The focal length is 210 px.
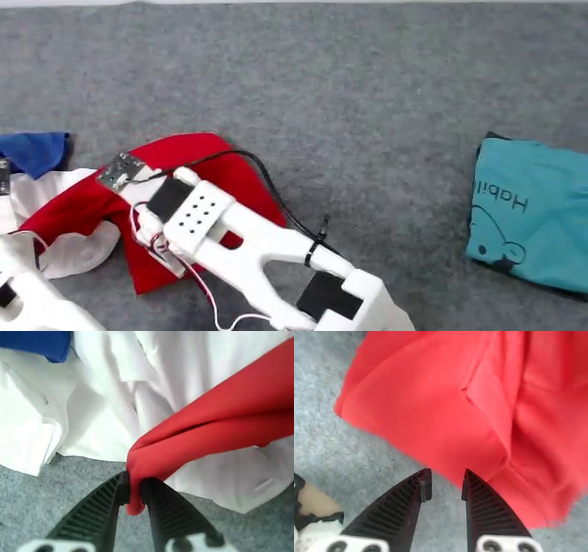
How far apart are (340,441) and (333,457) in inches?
0.62

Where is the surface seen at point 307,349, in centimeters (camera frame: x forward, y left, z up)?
(13.3, 8.9, 5.9)

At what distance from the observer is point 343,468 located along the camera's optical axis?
165 millimetres

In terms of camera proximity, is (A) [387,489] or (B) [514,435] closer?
(B) [514,435]

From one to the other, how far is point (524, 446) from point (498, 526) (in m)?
0.08

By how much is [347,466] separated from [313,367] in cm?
7.4

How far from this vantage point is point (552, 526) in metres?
0.18

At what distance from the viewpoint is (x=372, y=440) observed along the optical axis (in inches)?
6.18

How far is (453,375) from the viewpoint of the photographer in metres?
0.13

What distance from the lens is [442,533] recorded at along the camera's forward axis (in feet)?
0.63

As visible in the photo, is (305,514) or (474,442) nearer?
(474,442)

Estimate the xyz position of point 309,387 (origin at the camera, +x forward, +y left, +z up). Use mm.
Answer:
(142, 93, 37)

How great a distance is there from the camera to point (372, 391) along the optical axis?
14.1cm

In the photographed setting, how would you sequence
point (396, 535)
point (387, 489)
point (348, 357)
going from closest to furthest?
point (396, 535), point (348, 357), point (387, 489)

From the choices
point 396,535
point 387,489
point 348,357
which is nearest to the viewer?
point 396,535

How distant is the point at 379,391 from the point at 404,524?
0.09 m

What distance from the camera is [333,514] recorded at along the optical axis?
7.28 inches

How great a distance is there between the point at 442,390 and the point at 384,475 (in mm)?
83

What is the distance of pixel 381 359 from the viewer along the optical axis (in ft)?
0.43

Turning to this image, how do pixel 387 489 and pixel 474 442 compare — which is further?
pixel 387 489

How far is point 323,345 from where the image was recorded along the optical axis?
0.13 m

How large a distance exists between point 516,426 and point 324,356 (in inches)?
5.35

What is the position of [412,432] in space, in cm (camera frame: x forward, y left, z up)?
(15.3, 2.5, 0.7)
